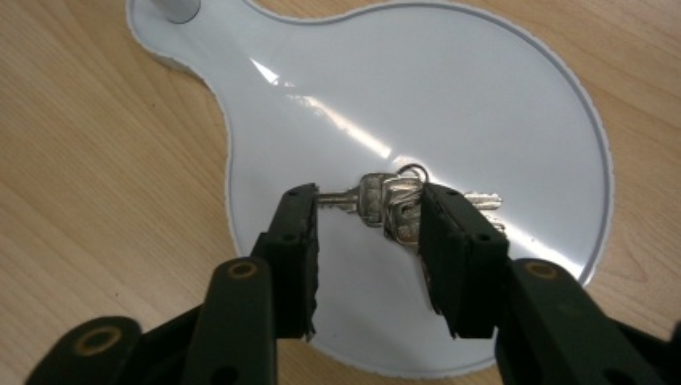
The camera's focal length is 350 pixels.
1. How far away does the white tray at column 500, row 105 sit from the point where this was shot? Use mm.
156 mm
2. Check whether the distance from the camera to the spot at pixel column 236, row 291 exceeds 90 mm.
nope
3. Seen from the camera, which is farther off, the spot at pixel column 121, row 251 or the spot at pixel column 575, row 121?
the spot at pixel column 121, row 251
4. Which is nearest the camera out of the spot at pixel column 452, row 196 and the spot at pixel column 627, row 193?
the spot at pixel column 452, row 196
